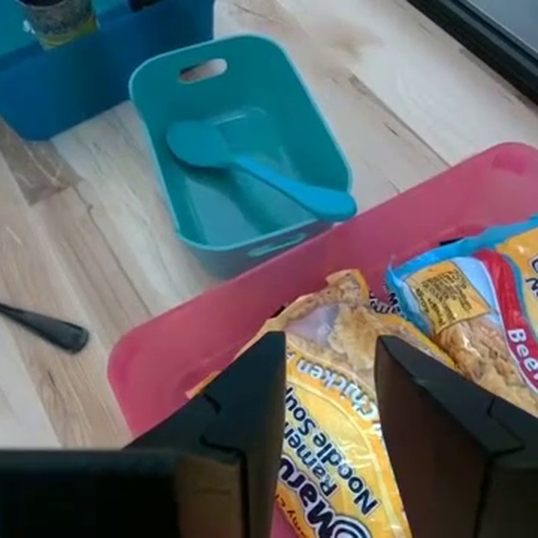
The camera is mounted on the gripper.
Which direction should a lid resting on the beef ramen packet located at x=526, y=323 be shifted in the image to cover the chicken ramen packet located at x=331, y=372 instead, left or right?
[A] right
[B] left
B

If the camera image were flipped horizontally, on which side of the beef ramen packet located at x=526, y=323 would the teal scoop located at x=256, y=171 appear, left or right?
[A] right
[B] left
A

